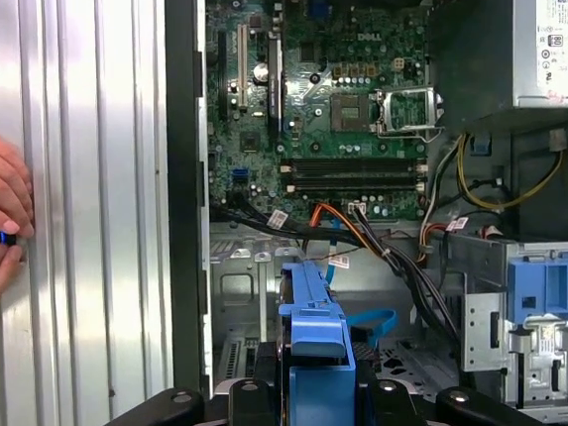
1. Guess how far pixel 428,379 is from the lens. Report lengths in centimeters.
36.7 cm, roughly.
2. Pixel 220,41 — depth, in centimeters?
About 41.5 cm.
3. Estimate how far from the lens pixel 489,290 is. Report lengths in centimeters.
Somewhere near 32.1 cm.
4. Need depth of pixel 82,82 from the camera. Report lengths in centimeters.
Looks like 43.2 cm.
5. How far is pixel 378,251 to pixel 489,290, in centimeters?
About 10.2 cm.
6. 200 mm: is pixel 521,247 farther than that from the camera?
yes
